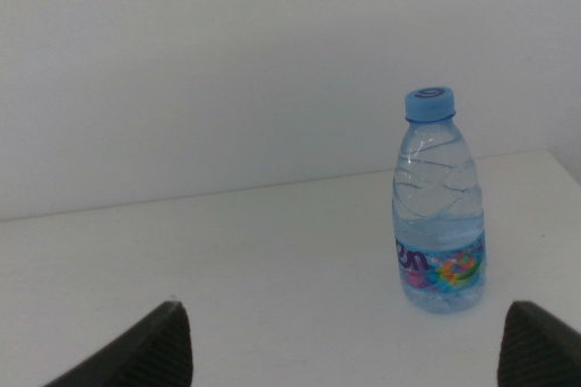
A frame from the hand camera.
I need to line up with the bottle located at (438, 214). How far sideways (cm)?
My estimate is 7.0 centimetres right.
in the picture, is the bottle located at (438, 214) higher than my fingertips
Yes.
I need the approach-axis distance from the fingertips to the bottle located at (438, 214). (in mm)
About 212 millimetres, forward only.
